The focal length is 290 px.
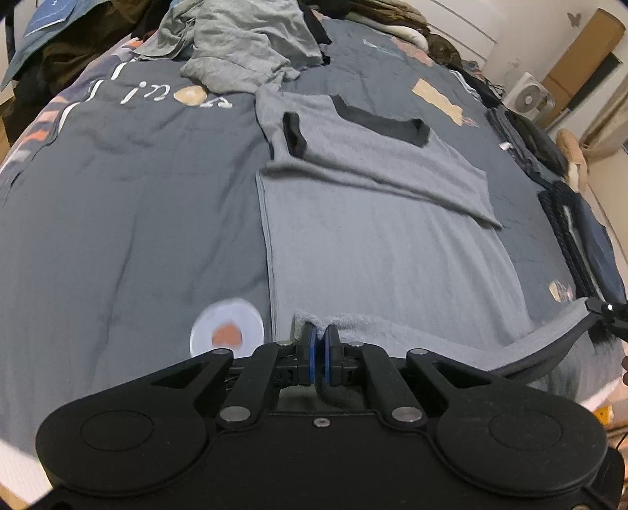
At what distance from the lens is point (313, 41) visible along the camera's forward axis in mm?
520

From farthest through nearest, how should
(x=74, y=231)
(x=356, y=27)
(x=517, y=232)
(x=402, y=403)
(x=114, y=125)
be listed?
(x=356, y=27)
(x=517, y=232)
(x=114, y=125)
(x=74, y=231)
(x=402, y=403)

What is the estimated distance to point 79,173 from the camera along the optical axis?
0.265 metres

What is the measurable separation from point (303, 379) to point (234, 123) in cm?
39.3

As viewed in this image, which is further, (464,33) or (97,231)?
(464,33)

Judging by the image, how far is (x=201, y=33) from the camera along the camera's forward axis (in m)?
0.369

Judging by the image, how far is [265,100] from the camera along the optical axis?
402 mm

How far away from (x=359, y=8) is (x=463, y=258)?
1293mm

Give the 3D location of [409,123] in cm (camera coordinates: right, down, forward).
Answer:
(19.1, -29.5, 57.2)

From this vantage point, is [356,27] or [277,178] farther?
[356,27]

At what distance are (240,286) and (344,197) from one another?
0.187 meters

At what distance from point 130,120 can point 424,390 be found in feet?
1.534

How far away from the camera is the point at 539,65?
138.6 centimetres

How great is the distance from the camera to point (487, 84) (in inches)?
58.91

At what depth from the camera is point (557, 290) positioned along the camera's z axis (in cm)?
51.8

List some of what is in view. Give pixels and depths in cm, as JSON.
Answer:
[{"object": "crumpled grey garment", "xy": [240, 43], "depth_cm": 39.3}, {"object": "grey bed cover", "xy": [130, 220], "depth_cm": 26.6}, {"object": "fan", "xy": [528, 94], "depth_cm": 137.4}, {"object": "grey T-shirt", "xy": [377, 235], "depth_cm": 37.3}]

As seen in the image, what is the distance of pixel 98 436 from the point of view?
42mm

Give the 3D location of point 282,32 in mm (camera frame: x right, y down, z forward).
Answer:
(-78, -451, 454)
